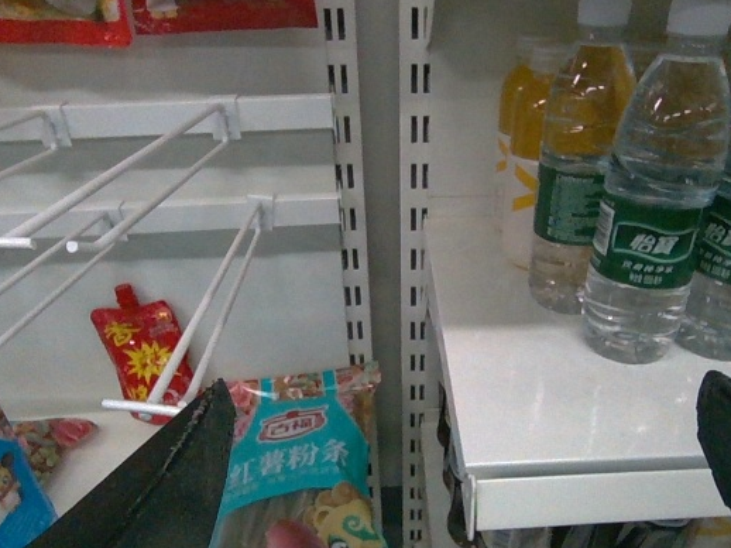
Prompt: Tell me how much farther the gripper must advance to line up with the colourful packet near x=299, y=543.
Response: 23.0 cm

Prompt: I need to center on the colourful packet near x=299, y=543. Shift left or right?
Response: left

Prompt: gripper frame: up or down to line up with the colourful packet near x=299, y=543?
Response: down

